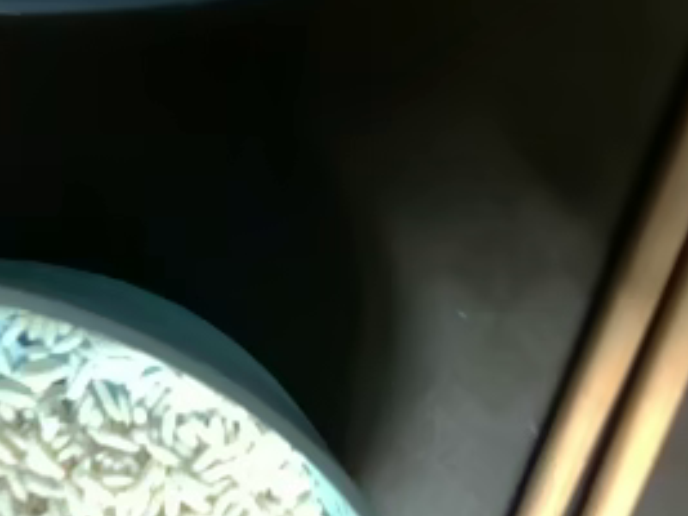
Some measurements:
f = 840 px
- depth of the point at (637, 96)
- 4.9 in
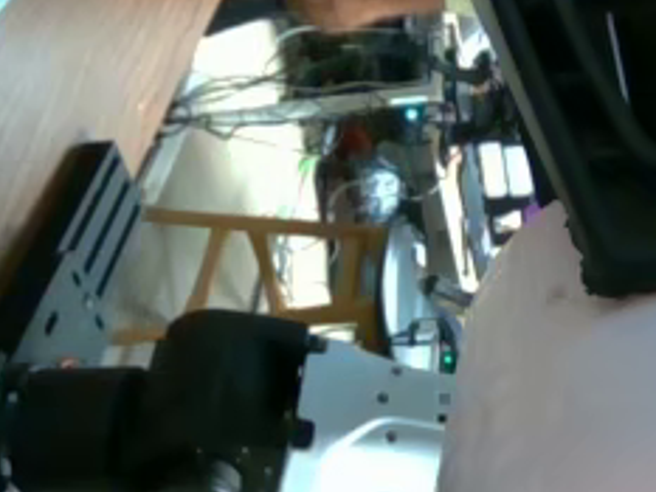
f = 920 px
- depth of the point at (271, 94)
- 116.5 in
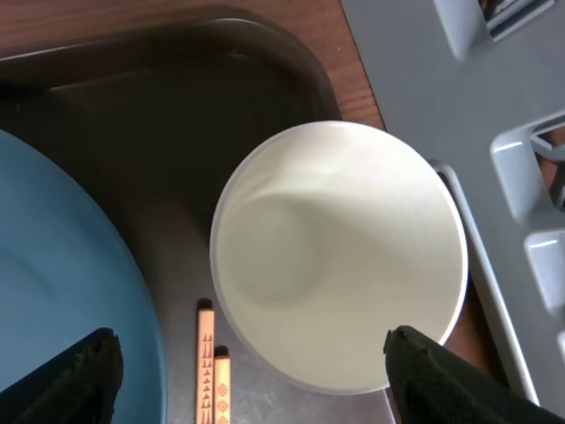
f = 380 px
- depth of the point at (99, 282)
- 5.7 in
